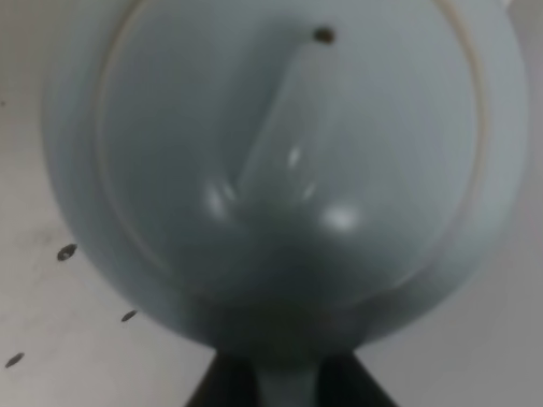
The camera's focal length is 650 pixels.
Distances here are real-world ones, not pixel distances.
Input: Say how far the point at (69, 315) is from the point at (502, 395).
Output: 0.327 metres
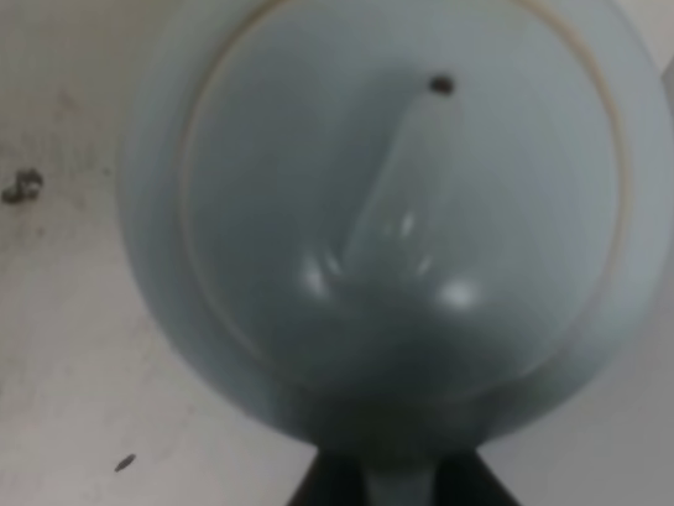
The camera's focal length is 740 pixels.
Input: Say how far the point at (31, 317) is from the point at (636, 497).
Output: 0.403 metres
